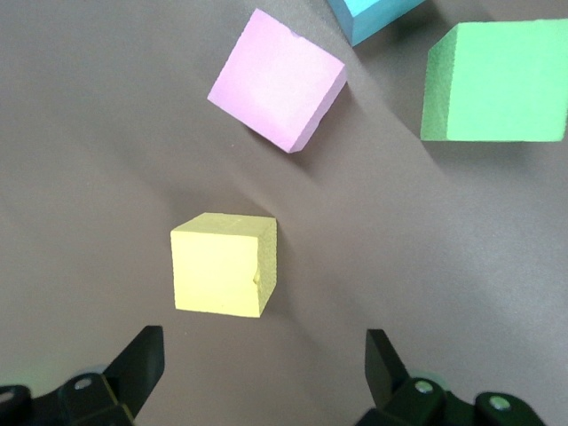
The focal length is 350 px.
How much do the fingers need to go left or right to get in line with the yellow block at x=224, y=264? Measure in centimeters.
3 centimeters left to line up with the yellow block at x=224, y=264.
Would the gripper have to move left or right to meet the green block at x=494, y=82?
The green block at x=494, y=82? right.
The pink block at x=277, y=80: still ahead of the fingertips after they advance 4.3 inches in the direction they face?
no
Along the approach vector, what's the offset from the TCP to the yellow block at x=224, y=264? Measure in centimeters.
7 centimeters from the fingertips.
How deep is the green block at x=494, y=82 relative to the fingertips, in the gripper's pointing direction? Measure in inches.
The green block at x=494, y=82 is 1 inch ahead.
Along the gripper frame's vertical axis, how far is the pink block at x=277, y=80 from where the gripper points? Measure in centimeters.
For the arm to point straight at the pink block at x=277, y=80, its up/down shift in the gripper frame is 14 centimeters up.
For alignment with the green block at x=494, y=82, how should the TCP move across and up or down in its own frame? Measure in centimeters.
Aligning the claw with the green block at x=494, y=82 in the gripper frame takes 12 centimeters right and 13 centimeters up.
